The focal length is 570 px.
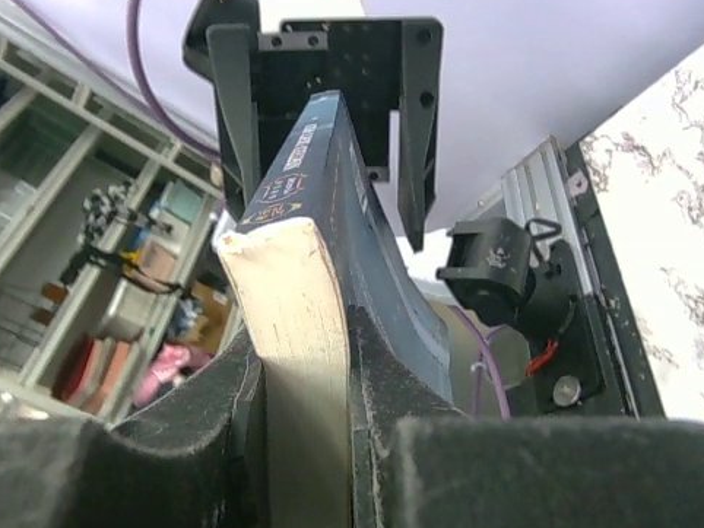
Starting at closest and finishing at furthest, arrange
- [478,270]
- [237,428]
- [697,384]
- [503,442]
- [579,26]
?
1. [503,442]
2. [237,428]
3. [697,384]
4. [478,270]
5. [579,26]

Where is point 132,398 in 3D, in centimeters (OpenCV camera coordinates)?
(-79.0, 48.5, 205.7)

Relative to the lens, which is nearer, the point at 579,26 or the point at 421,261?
the point at 421,261

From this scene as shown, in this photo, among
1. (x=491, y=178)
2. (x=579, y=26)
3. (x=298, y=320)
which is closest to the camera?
(x=298, y=320)

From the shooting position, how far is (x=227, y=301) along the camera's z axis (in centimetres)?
259.4

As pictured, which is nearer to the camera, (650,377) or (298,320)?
(298,320)

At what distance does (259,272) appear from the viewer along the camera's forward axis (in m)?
0.10

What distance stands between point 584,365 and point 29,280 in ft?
7.29

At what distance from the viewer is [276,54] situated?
1.013ft

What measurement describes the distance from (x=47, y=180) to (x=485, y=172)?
2.12 meters

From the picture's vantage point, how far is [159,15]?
0.70 m

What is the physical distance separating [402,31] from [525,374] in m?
0.42

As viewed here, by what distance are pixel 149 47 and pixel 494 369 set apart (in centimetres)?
59.2

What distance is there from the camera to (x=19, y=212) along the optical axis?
2.23 m

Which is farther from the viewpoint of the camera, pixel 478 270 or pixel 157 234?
pixel 157 234

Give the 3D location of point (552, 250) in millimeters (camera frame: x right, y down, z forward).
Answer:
(231, -16, 661)

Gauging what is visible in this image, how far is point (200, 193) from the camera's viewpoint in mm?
2891

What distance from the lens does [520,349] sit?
0.63 metres

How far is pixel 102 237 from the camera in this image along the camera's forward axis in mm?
2409

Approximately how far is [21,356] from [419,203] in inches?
86.75

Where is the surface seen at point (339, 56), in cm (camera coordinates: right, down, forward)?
(-0.7, -11.3, 30.7)

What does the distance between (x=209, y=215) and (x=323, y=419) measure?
2828mm

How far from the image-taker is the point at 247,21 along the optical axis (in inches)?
14.23
